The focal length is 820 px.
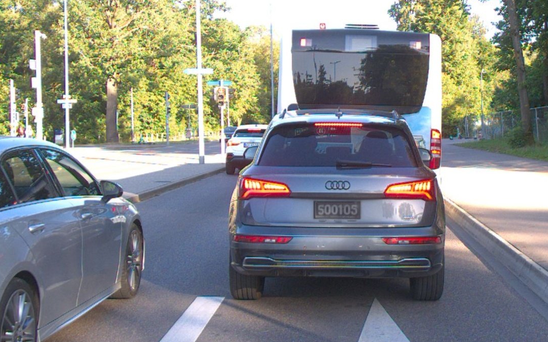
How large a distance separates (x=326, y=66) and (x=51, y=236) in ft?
24.6

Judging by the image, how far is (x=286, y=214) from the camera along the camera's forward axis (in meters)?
6.60

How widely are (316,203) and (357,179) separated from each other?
385 mm

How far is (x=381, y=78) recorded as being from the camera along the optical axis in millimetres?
12195

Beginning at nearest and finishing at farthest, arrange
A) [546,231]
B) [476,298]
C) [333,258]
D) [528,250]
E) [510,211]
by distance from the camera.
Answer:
[333,258], [476,298], [528,250], [546,231], [510,211]

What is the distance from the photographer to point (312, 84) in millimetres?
12193

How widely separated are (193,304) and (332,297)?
130 cm

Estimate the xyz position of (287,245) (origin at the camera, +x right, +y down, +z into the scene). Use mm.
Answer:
(110, 566, 6600)

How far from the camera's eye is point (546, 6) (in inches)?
1629

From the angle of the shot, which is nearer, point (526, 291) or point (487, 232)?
point (526, 291)

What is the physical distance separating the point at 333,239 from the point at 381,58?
6.24 metres

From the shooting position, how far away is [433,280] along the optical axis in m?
7.04

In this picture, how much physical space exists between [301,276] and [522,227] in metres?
4.74

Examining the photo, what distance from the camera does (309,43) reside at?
40.7 ft

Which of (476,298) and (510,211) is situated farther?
(510,211)

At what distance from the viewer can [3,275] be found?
462 cm

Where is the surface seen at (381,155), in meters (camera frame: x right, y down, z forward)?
(0.86, -0.12, 6.54)

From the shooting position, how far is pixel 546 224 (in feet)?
35.6

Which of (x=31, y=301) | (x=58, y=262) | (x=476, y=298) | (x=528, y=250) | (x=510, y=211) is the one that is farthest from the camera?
(x=510, y=211)

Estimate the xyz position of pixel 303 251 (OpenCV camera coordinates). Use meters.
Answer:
(0.24, 0.61, 6.56)

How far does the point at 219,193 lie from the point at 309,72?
23.4 feet

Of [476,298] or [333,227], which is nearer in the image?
[333,227]

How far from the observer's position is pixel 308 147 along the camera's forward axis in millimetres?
6759
